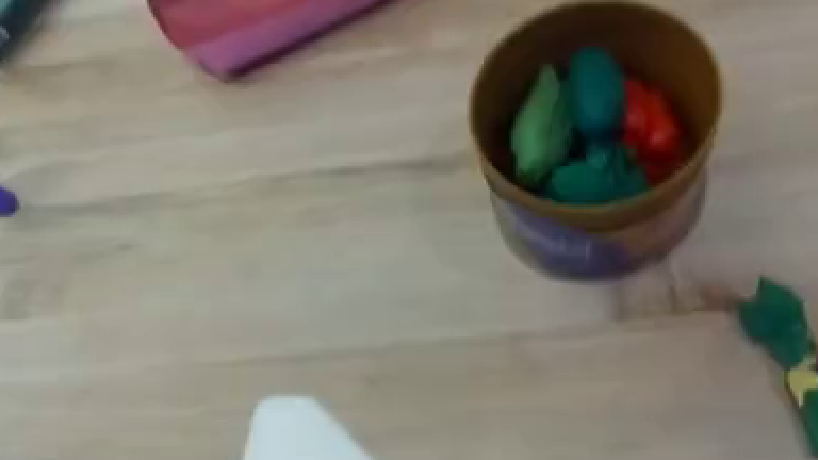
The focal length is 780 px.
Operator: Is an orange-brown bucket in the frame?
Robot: Yes.
